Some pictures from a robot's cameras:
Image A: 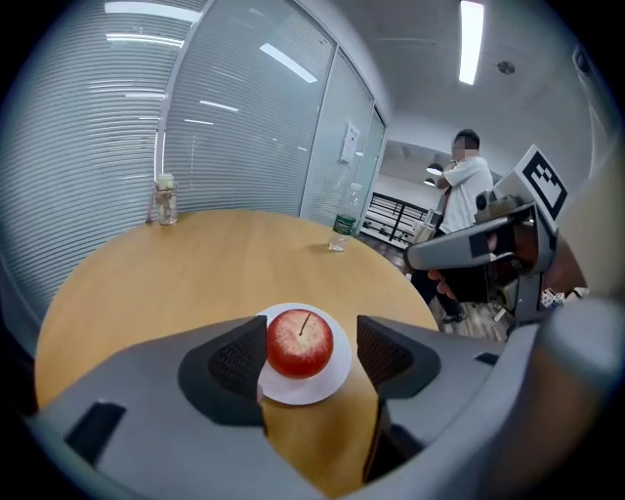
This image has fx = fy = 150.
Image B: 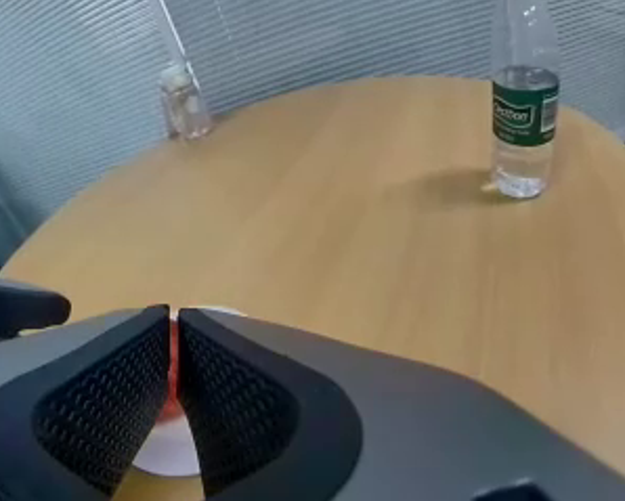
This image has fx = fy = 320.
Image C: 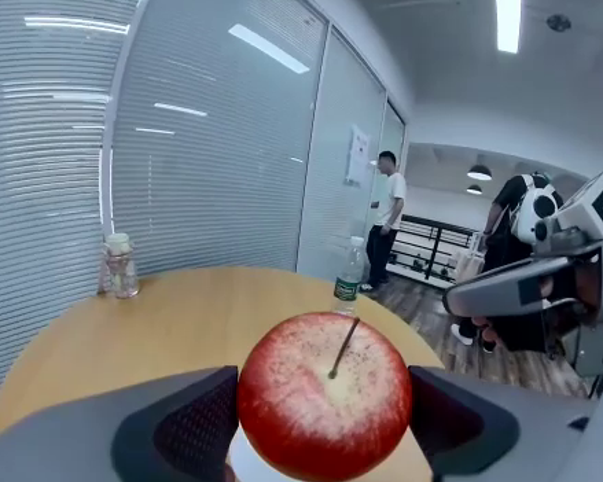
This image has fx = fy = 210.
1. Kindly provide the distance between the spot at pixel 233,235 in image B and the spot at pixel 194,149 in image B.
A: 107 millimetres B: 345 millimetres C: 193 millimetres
B: 345 millimetres
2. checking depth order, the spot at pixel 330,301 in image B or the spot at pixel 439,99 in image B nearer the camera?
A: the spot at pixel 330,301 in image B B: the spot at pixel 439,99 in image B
A: the spot at pixel 330,301 in image B
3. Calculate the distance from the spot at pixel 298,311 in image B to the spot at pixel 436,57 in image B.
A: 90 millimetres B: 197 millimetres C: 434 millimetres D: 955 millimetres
D: 955 millimetres
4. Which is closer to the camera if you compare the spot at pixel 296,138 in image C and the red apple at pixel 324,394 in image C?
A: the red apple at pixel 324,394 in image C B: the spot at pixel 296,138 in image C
A: the red apple at pixel 324,394 in image C
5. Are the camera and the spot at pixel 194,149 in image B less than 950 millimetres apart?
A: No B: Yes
B: Yes
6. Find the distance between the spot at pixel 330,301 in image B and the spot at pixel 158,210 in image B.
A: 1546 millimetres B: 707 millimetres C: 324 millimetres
C: 324 millimetres
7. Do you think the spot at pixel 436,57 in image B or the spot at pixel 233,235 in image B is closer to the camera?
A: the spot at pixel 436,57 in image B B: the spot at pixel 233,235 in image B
B: the spot at pixel 233,235 in image B
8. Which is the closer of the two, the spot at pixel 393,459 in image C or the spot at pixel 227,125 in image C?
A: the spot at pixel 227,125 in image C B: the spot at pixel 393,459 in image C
B: the spot at pixel 393,459 in image C
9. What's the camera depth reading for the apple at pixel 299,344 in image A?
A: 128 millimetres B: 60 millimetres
A: 128 millimetres
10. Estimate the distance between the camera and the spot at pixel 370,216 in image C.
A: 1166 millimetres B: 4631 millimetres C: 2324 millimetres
C: 2324 millimetres
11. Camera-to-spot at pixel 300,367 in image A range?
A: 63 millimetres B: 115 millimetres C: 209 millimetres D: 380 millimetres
B: 115 millimetres
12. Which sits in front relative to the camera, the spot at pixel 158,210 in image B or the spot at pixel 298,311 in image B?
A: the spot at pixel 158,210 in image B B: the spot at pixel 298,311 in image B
B: the spot at pixel 298,311 in image B
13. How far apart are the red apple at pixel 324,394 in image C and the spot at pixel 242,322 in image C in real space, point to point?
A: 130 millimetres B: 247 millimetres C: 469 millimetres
C: 469 millimetres
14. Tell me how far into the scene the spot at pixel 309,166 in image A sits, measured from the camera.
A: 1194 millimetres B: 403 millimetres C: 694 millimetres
A: 1194 millimetres
